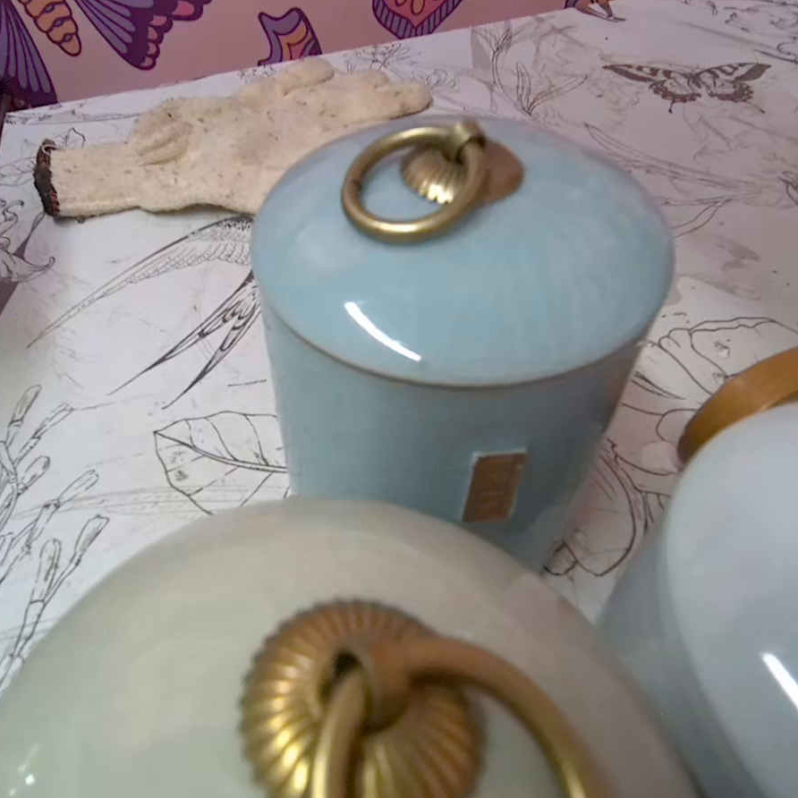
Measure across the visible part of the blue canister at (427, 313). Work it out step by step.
Real size ≈ 7.0 cm
Opposite edges: (253, 258), (628, 377)
Size in pixels = √((628 − 253)² + (377 − 258)²) = 393 px
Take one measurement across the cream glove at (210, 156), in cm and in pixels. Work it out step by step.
Real size ≈ 22.3 cm
Opposite edges: (45, 205), (427, 93)
Size in pixels = √((427 − 45)² + (205 − 93)²) = 398 px
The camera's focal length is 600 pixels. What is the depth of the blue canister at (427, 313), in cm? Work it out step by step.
Depth = focal length × real size / size in pixels = 600 × 7.0 / 393 = 10.7 cm
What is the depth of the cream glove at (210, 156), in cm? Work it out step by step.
Depth = focal length × real size / size in pixels = 600 × 22.3 / 398 = 33.6 cm
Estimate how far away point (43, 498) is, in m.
0.190
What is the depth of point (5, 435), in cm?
20.8
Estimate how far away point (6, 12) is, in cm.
42.3
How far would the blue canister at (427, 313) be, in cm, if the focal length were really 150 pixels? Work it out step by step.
Depth = focal length × real size / size in pixels = 150 × 7.0 / 393 = 2.7 cm
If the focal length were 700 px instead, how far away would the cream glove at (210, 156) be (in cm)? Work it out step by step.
Depth = focal length × real size / size in pixels = 700 × 22.3 / 398 = 39.2 cm
